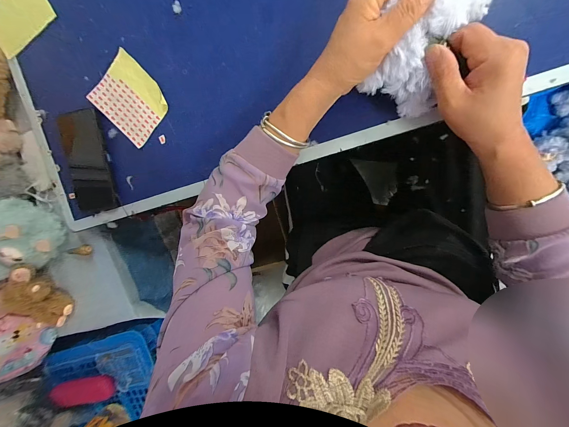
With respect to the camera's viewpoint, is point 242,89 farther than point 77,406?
No

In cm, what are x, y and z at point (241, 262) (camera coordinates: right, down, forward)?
(-5.0, 5.7, 28.6)

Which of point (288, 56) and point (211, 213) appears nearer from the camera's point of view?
point (211, 213)

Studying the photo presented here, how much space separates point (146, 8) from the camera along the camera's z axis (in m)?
0.365

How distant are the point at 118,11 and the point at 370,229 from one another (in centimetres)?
53.8

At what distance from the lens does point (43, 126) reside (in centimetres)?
43.0

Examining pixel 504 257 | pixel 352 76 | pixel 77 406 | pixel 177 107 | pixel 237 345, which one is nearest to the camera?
pixel 237 345

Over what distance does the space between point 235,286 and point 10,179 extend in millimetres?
512

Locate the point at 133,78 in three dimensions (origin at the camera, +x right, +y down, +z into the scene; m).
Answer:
(-0.237, -0.211, 0.387)

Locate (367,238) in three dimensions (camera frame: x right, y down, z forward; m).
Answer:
(0.143, 0.043, 0.424)

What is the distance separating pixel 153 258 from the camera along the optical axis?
1.859 feet

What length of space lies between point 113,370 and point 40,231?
0.307 metres

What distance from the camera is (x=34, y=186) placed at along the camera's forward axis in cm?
46.6

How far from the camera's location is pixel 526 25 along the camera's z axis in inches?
11.18

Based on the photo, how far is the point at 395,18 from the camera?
227mm

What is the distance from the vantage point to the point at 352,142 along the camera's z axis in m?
0.342

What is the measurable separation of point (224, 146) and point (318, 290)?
0.833 feet

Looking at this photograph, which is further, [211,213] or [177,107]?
[177,107]

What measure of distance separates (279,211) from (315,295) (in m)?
0.372

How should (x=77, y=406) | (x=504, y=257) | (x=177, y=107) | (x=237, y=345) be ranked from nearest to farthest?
(x=237, y=345) < (x=504, y=257) < (x=177, y=107) < (x=77, y=406)

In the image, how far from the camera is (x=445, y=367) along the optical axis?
204 mm

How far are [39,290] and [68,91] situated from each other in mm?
359

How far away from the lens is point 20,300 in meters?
0.459
